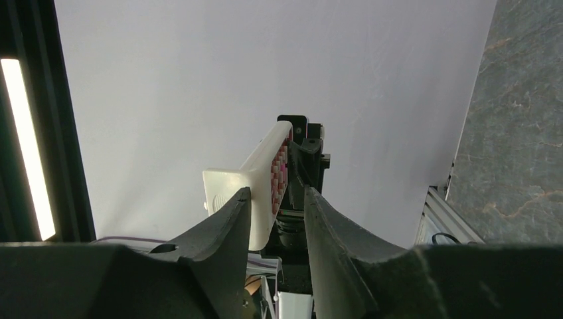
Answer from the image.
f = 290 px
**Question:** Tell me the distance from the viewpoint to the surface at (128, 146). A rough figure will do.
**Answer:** I'd say 755 mm.

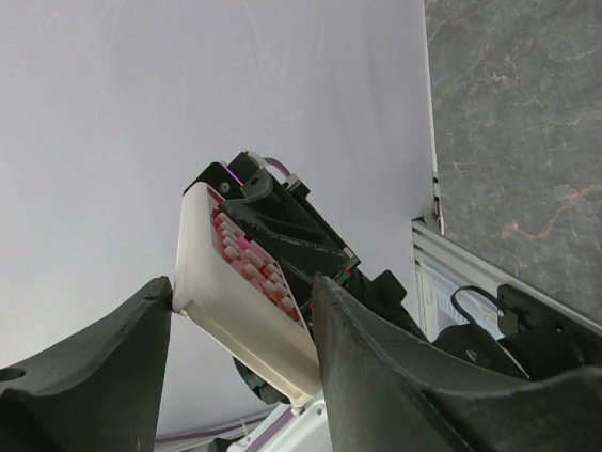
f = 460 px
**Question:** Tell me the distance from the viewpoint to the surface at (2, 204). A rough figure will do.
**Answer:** I'd say 581 mm.

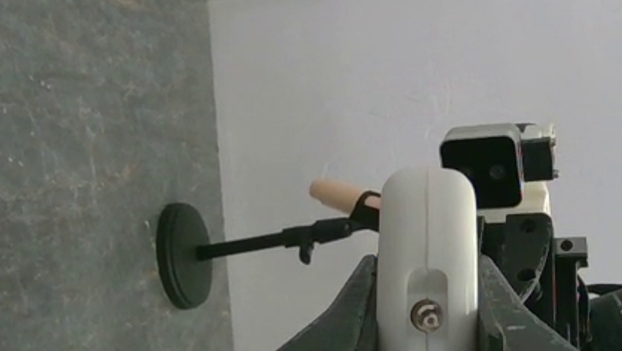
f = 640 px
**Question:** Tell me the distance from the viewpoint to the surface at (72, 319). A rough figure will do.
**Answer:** I'd say 518 mm.

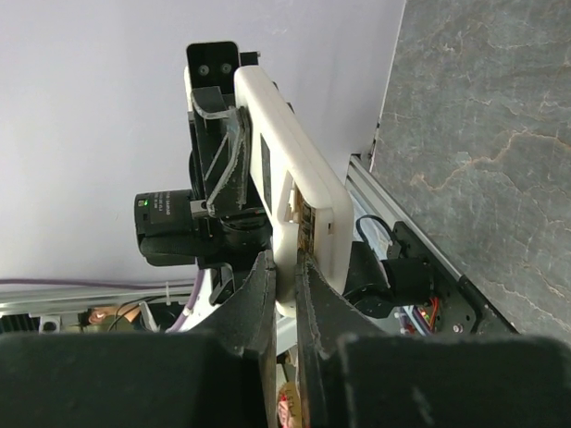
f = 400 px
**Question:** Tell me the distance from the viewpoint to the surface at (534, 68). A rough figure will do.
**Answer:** I'd say 361 mm.

